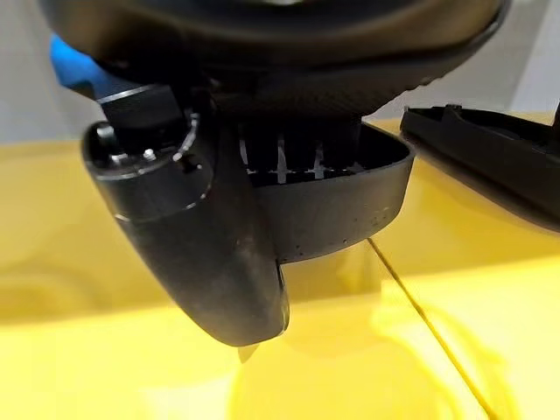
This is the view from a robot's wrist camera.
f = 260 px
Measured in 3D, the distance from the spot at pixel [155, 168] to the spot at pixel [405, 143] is 8.3 centimetres.
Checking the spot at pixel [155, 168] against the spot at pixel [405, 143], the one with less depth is the spot at pixel [155, 168].
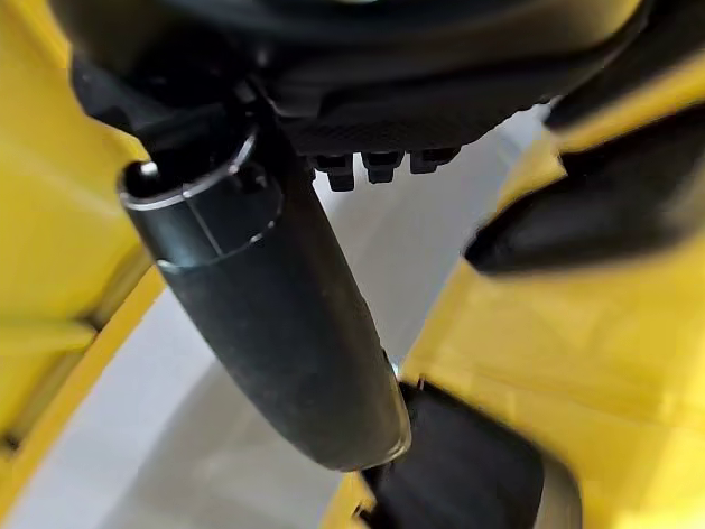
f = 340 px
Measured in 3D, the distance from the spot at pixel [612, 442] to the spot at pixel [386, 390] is 16.3 centimetres.
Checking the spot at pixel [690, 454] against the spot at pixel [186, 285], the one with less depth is the spot at pixel [186, 285].
